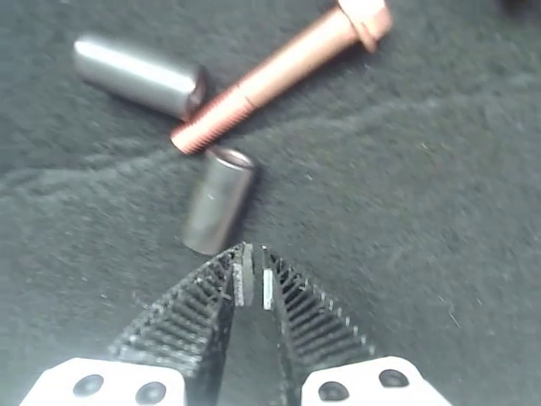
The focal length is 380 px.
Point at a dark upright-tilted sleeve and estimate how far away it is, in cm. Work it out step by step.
Pixel: (218, 199)
Edge pixels: (203, 254), (235, 150)
Size in the image = √((235 − 203)² + (254 − 150)²) = 109 px
Actual size ≈ 4.3 cm
Depth = focal length × actual size / size in the image = 380 × 4.3 / 109 = 15.0 cm
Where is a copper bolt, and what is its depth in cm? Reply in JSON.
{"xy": [279, 71], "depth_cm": 12.3}
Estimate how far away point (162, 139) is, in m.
0.144
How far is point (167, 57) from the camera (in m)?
0.122
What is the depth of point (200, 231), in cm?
14.6
